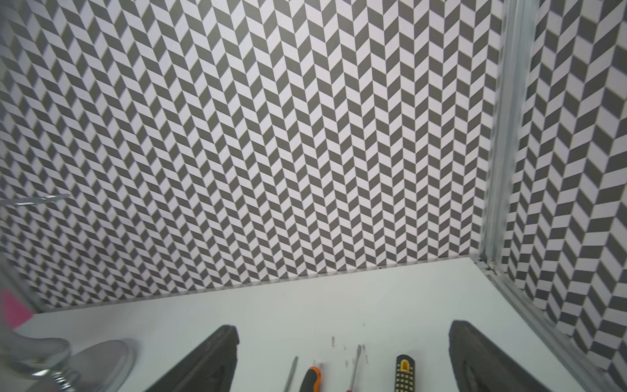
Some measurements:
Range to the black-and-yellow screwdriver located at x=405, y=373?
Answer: About 0.275 meters
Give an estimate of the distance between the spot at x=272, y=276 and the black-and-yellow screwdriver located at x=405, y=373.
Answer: About 0.367 meters
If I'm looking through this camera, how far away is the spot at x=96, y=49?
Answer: About 0.374 meters
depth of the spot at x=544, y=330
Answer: About 0.332 meters
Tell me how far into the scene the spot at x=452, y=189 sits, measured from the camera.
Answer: About 0.469 meters
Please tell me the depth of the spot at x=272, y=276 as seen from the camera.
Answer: About 0.554 meters
